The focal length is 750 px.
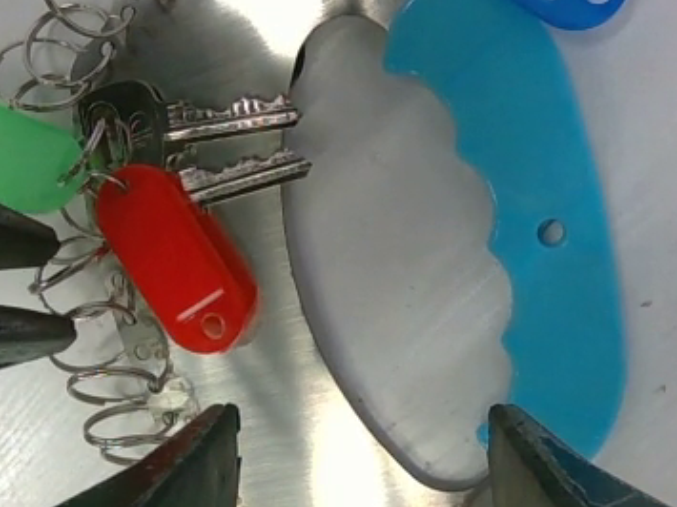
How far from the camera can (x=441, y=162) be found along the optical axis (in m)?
0.17

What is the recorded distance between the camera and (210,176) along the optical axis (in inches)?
7.18

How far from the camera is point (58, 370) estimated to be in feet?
0.66

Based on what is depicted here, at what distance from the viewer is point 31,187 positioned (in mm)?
179

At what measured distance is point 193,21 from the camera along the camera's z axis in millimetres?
182

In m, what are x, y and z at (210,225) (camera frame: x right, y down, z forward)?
(-0.031, -0.006, 0.183)

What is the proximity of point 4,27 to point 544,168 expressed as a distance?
13.5 centimetres

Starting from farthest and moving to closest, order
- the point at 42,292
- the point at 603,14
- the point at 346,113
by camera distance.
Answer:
1. the point at 42,292
2. the point at 346,113
3. the point at 603,14

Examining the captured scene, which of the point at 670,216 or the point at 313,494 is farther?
the point at 313,494

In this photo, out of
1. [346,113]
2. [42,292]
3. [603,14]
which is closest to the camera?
[603,14]

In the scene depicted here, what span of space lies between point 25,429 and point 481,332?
0.13m

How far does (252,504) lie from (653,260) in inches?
4.67

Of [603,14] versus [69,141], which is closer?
[603,14]

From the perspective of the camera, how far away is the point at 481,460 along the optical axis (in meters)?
0.18

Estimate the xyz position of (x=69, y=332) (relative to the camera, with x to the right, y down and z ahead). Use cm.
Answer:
(-5.8, 1.7, 16.3)

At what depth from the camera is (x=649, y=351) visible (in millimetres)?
168

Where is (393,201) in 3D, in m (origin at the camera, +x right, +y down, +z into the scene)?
(0.013, -0.012, 0.177)

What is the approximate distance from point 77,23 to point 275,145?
5.7 centimetres

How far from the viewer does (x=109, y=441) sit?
0.20 meters

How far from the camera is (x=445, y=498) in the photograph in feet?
0.60

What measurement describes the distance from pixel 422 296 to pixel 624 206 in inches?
1.97

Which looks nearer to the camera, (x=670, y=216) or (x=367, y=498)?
(x=670, y=216)

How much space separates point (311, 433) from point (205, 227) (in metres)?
0.06
